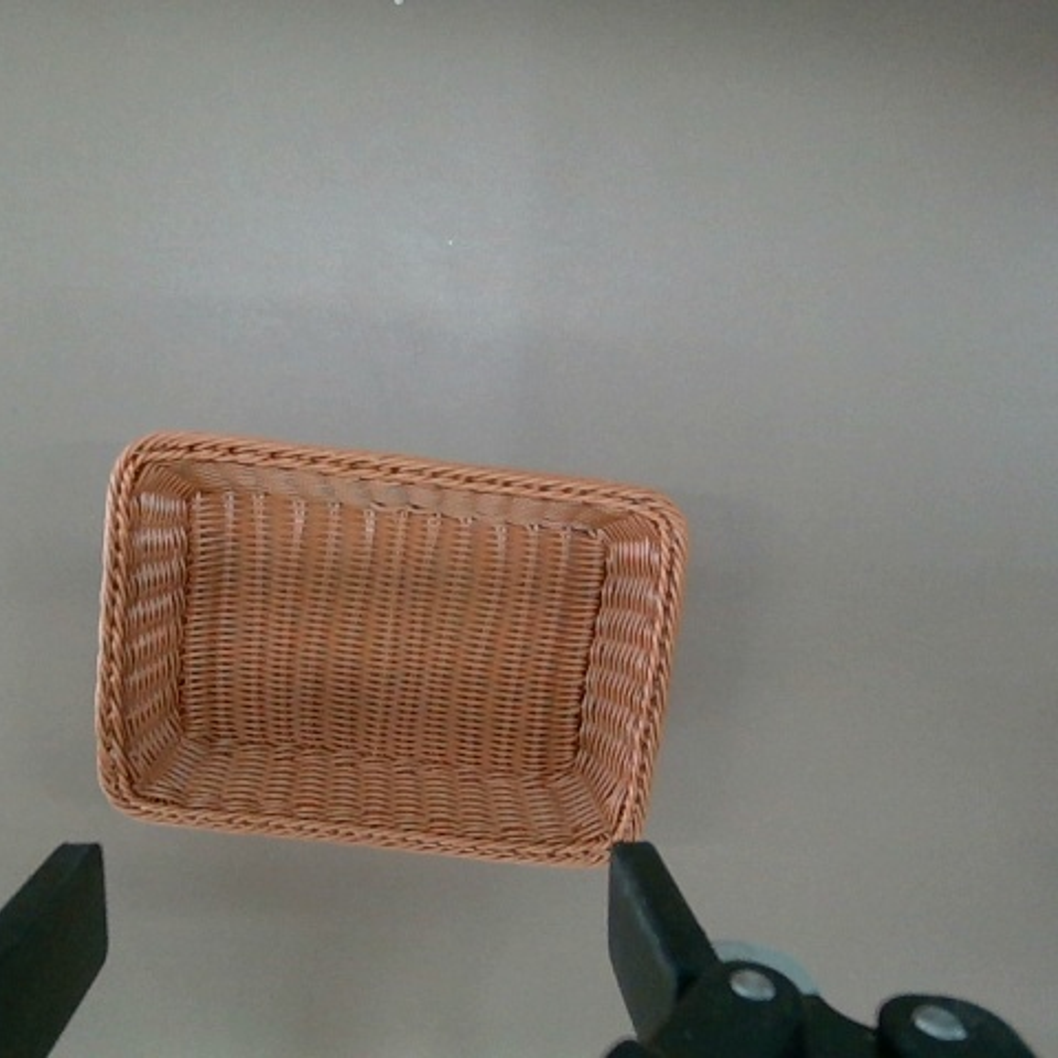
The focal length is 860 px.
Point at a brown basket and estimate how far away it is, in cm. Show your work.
Pixel: (364, 649)
Endpoints: (102, 619), (667, 682)
Size in the image = √((667 - 102)² + (682 - 619)²) = 569 px
Real size ≈ 34.5 cm
Distance = focal length · real size / size in the image = 860 · 34.5 / 569 = 52.1 cm
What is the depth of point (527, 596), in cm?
57.0
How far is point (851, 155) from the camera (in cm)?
52.9
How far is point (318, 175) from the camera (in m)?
0.531
